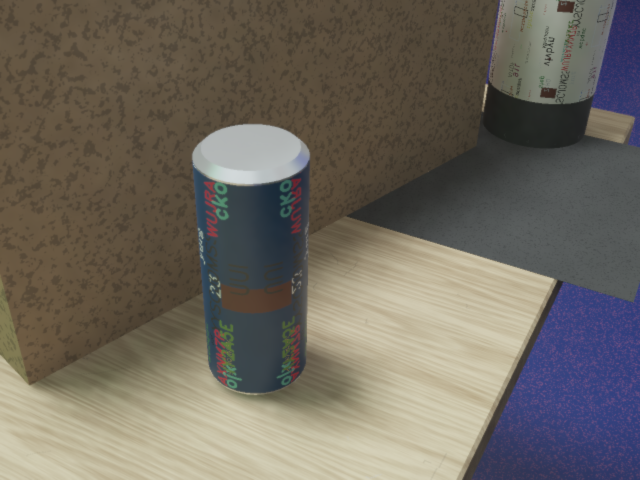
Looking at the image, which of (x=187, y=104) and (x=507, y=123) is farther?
(x=507, y=123)

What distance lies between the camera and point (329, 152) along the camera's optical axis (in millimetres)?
507

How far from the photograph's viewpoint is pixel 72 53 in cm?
34.5

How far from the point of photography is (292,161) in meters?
0.340

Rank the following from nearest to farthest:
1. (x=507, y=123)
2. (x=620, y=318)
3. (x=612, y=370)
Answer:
(x=507, y=123)
(x=612, y=370)
(x=620, y=318)

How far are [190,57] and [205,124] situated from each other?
0.040m

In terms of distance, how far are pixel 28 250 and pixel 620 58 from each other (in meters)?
2.471

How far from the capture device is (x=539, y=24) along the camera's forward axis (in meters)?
0.590

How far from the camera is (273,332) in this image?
38.0 cm

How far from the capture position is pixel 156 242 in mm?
430

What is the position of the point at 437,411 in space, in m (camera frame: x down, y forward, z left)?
(0.088, 0.400, -0.061)

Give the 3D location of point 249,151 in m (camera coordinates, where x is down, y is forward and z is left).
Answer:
(-0.039, 0.345, 0.031)

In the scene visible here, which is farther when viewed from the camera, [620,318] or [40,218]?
[620,318]

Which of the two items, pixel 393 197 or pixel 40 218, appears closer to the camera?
pixel 40 218

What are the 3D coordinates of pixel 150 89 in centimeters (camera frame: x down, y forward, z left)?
(-7.4, 38.4, 8.4)

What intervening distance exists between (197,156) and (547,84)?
0.366m

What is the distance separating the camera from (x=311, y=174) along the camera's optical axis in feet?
1.652

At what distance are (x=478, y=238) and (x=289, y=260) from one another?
210 millimetres

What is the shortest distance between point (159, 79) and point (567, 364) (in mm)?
1098

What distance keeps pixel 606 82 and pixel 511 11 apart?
189.5 centimetres

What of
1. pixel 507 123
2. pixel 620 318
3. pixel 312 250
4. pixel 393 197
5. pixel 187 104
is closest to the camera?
pixel 187 104

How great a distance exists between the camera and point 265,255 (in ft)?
1.156

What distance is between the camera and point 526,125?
2.087 ft
